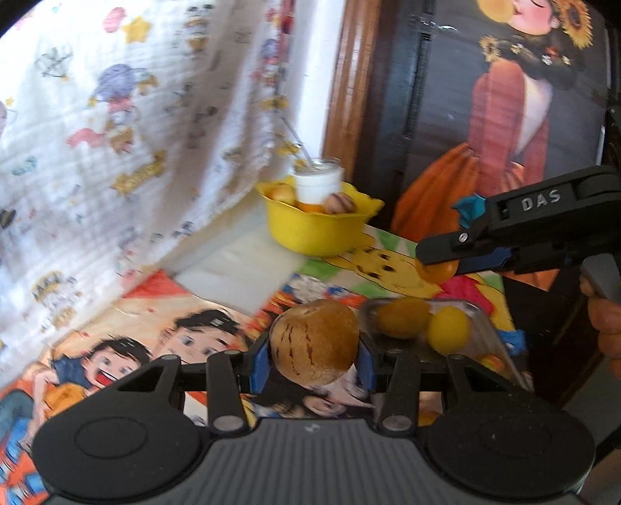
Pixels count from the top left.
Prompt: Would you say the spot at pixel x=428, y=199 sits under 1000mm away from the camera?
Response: yep

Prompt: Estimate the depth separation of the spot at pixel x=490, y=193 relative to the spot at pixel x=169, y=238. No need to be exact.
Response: 352mm

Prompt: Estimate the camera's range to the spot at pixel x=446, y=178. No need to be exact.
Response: 719mm

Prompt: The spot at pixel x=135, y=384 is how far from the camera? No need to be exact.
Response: 74mm

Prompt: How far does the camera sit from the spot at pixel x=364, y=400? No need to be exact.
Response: 267mm

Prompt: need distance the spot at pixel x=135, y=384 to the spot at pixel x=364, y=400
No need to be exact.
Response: 240mm

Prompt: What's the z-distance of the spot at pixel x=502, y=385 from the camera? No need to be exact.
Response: 69mm

